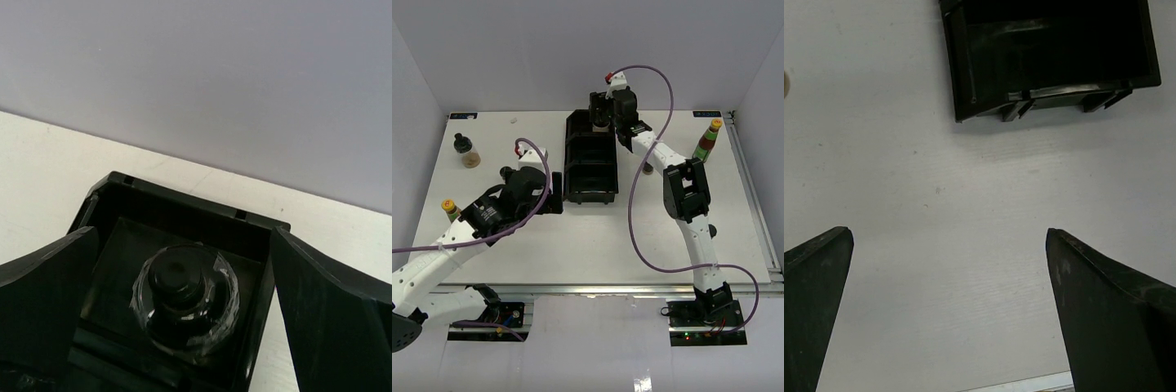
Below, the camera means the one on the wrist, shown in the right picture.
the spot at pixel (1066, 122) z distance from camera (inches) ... 15.3
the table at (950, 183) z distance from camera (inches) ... 14.4
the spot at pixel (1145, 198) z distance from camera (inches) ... 15.5
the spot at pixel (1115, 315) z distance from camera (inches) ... 3.4
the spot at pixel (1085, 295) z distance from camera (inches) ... 4.2
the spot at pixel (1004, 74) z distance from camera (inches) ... 14.9
